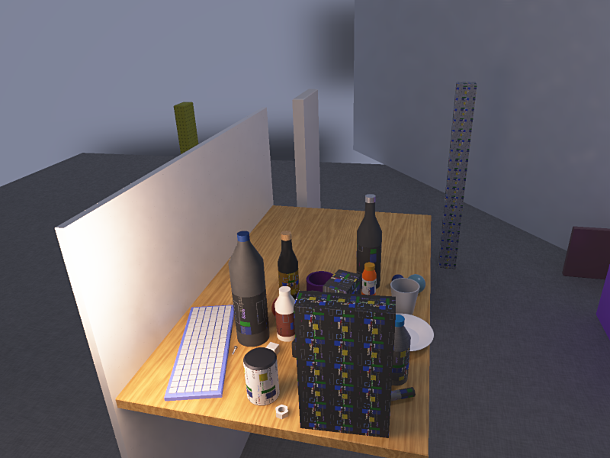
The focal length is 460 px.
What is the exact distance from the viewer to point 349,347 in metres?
0.86

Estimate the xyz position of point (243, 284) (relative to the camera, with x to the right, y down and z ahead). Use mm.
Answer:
(-151, 136, 1139)

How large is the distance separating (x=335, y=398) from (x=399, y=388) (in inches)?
8.46

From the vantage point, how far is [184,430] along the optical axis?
142.7 centimetres

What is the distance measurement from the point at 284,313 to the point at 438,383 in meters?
1.39

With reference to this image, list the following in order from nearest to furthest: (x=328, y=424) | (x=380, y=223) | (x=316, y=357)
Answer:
(x=316, y=357)
(x=328, y=424)
(x=380, y=223)

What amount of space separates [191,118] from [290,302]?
169.4 centimetres

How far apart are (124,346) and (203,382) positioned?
0.672 ft

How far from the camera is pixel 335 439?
950mm

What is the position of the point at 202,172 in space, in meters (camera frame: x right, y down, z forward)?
(-0.314, -0.172, 1.417)

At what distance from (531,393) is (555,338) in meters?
0.50

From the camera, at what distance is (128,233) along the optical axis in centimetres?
107.5

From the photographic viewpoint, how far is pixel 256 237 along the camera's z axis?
5.987 feet

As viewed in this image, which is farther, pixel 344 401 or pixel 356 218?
pixel 356 218

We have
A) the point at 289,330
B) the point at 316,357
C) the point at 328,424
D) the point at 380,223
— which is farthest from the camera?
the point at 380,223

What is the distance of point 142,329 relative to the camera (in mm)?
1159

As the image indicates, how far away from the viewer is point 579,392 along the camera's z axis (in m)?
2.19

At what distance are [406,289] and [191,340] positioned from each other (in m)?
0.62

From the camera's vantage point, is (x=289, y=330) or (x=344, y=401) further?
(x=289, y=330)

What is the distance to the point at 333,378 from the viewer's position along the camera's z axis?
0.90 metres

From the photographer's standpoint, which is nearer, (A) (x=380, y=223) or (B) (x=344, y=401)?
(B) (x=344, y=401)

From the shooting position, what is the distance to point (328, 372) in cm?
89.8

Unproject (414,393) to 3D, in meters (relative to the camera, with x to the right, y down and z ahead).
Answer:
(0.244, 0.367, 1.033)
